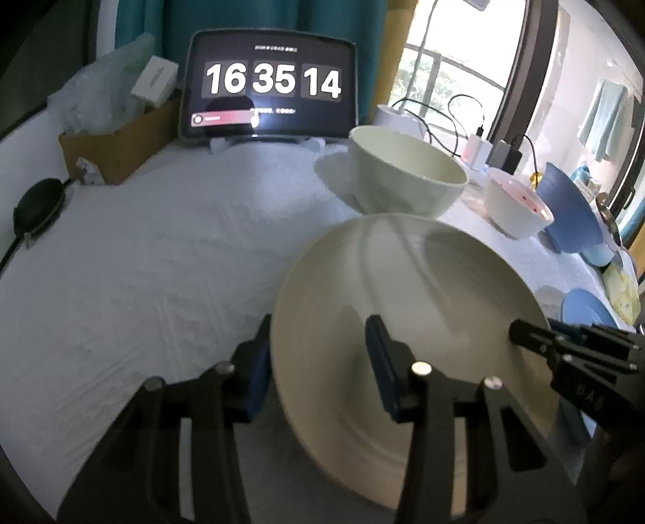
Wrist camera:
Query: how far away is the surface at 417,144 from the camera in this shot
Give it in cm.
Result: 23.7
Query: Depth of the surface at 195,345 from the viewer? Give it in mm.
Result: 117
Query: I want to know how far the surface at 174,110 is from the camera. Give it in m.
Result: 0.246
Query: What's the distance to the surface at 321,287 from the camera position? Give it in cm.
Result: 13.5
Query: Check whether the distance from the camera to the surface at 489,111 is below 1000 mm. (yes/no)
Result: no
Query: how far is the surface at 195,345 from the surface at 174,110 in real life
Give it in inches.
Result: 12.2
